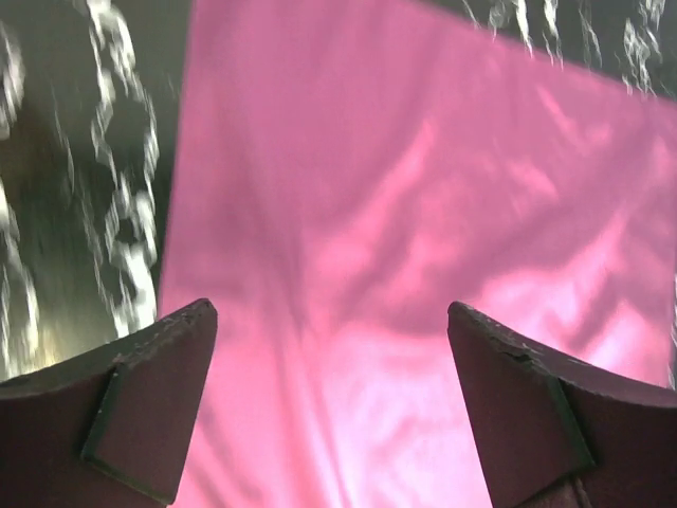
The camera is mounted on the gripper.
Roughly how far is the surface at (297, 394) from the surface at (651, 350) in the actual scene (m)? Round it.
They're about 0.36 meters apart.

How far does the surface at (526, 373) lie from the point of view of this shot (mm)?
90 millimeters, roughly.

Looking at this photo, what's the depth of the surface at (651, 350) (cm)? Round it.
About 40 centimeters.

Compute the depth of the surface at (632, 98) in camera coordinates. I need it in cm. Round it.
I'd say 39 centimeters.

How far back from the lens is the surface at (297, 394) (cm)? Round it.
About 26 centimeters.

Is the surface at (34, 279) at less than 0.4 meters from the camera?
yep

